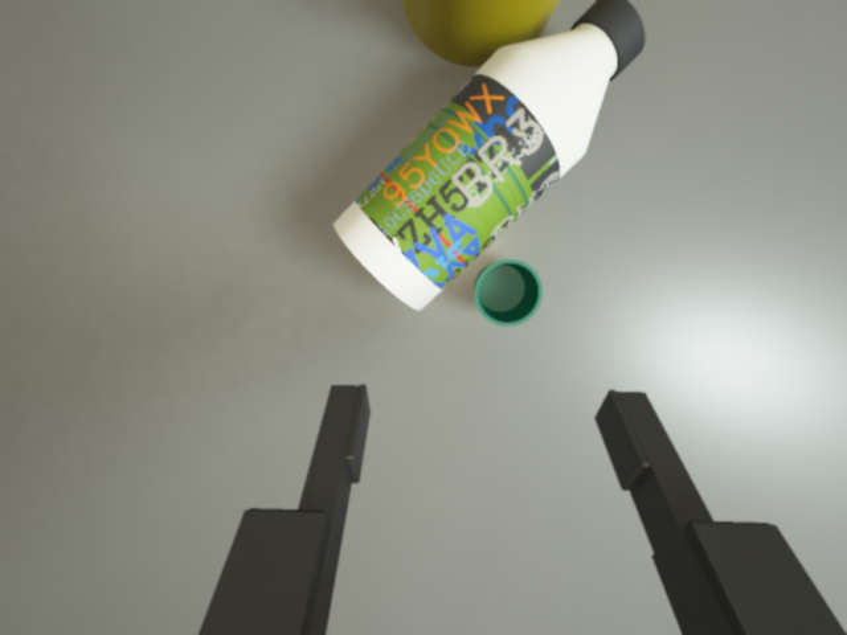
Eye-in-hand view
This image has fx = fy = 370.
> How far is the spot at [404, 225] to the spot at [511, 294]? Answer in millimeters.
88 mm
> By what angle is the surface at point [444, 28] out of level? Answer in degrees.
89 degrees
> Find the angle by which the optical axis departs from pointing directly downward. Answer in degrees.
10 degrees
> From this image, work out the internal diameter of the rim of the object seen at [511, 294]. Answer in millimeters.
31 mm
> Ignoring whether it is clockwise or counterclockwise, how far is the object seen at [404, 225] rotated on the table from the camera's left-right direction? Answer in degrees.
44 degrees
